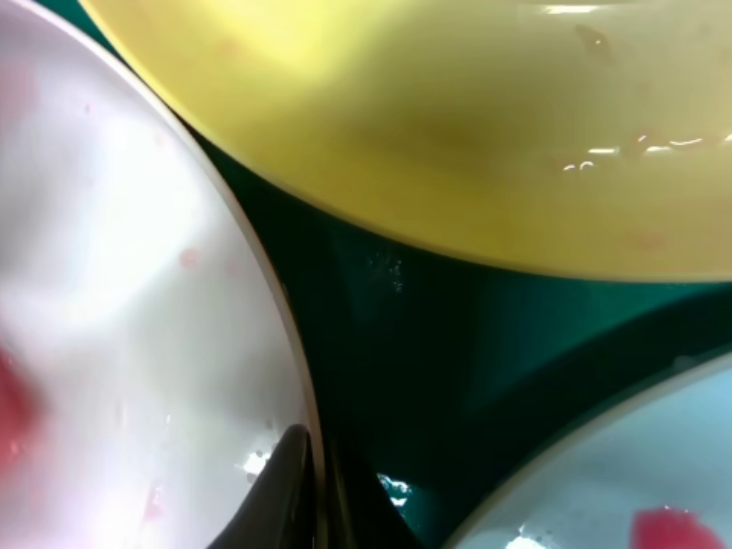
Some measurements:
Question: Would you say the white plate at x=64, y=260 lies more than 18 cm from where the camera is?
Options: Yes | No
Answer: No

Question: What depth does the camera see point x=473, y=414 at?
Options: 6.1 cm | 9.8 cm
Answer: 9.8 cm

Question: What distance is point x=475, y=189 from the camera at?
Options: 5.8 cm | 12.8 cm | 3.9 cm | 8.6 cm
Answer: 8.6 cm

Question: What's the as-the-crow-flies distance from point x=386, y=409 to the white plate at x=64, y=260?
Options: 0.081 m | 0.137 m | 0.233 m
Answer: 0.081 m

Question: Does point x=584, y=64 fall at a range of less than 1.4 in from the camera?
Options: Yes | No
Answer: No

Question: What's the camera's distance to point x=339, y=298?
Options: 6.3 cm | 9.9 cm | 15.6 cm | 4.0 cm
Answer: 9.9 cm

